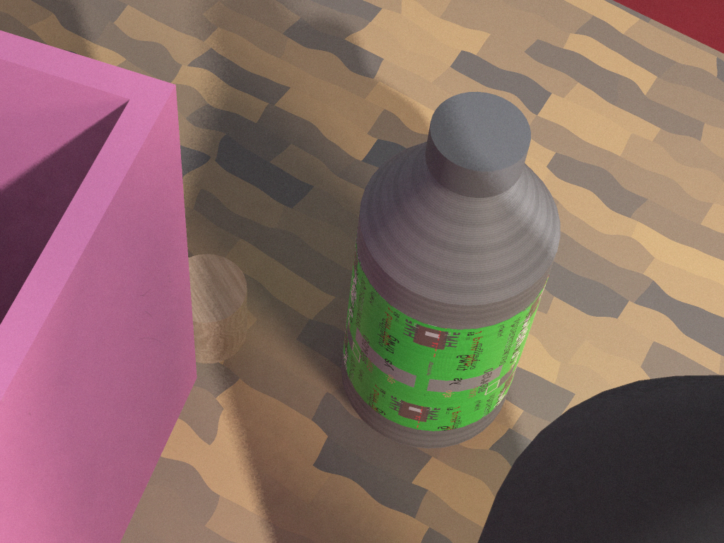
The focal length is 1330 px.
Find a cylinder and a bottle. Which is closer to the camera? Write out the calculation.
Cylinder: at (217, 307), depth: about 48.9 cm
Bottle: at (447, 276), depth: about 40.8 cm
Comparison: 40.8 < 48.9
Closer to the camera: bottle
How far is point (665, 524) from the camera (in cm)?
19.4
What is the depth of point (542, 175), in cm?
57.2
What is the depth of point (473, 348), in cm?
43.6
